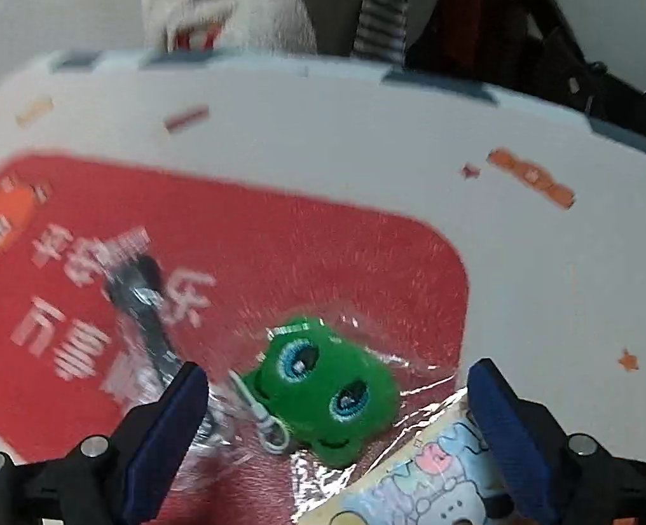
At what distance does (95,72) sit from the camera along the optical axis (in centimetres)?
35.1

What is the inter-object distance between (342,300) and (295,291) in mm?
20

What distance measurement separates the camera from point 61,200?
0.214 m

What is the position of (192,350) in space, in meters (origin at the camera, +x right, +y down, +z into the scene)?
(-0.052, 0.035, 0.149)

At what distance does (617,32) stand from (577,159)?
0.851 metres

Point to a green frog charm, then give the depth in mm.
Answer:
(325,384), 115 mm

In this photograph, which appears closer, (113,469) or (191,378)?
(113,469)

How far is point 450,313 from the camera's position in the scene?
155 millimetres

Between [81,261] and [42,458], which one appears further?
[81,261]

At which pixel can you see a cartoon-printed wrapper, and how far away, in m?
(421,499), 0.105 m

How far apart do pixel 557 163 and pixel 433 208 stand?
0.108 m

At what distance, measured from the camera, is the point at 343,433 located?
0.369 ft

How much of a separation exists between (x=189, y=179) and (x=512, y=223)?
180 mm

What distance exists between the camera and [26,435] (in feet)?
0.399

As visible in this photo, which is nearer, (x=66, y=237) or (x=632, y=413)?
(x=632, y=413)

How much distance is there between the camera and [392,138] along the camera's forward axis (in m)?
0.233

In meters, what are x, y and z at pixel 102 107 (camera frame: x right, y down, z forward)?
(-0.198, -0.138, 0.290)

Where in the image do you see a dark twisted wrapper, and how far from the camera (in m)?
(142,315), 0.160 m

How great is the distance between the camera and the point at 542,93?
589mm

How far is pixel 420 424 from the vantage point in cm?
12.6
